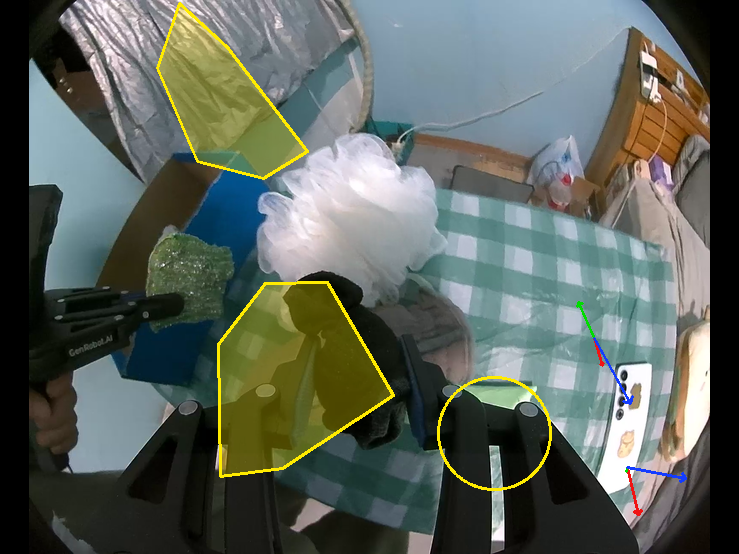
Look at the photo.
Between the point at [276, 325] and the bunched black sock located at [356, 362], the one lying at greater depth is the point at [276, 325].
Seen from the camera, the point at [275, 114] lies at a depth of 71.4cm.
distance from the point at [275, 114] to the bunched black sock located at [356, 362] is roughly 87.7cm
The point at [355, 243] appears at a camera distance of 18.8cm.
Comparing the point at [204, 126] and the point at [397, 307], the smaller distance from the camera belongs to the point at [397, 307].
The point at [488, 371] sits 21.8cm from the camera.
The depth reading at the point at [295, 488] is 20.8cm.
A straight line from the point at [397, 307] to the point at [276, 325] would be 15.1cm long.
